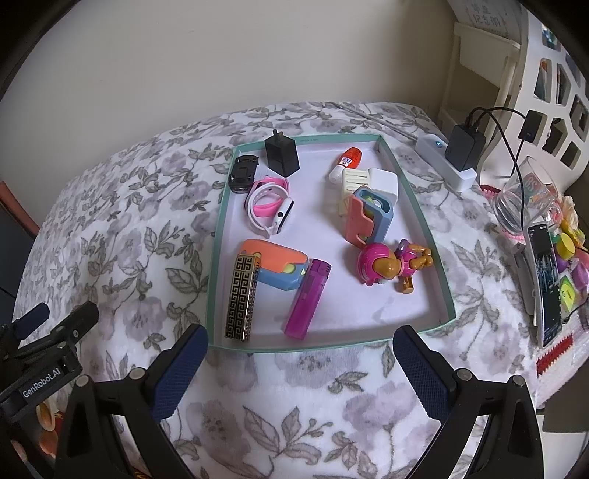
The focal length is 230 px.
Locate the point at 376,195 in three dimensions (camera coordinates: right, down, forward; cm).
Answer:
(6.8, -5.7, 18.6)

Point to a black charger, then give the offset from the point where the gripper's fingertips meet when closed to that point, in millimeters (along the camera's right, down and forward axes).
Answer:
(282, 155), offset (-23, -172, 143)

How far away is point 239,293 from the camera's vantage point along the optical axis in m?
0.20

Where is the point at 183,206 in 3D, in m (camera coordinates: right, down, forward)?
(-0.175, -0.081, 0.306)

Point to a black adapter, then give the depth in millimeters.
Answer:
(464, 147), 224 millimeters

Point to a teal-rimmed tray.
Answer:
[405, 313]

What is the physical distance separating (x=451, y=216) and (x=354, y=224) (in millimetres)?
161

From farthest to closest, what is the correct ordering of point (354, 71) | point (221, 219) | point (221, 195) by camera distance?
point (354, 71)
point (221, 195)
point (221, 219)

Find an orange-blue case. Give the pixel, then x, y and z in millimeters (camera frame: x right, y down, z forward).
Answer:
(282, 267), at (-16, 8, 215)

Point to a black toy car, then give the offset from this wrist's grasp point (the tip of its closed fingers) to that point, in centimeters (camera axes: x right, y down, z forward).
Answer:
(243,173), offset (-7.4, -15.0, 14.9)

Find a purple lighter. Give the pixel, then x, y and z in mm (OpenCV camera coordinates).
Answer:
[307,300], at (9, 38, 207)

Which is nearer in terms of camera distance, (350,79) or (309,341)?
(309,341)

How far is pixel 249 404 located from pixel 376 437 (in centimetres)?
12.2

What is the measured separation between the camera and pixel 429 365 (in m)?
0.07

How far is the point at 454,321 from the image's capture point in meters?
0.19

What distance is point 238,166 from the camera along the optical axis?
29.2 centimetres

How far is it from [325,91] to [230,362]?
0.56 metres

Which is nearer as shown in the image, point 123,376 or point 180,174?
point 123,376

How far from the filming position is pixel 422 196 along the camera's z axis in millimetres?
272

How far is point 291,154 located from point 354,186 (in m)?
0.11

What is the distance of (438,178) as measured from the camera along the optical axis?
0.29 meters

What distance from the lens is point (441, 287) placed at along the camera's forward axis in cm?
19.2

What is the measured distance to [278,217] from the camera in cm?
23.0
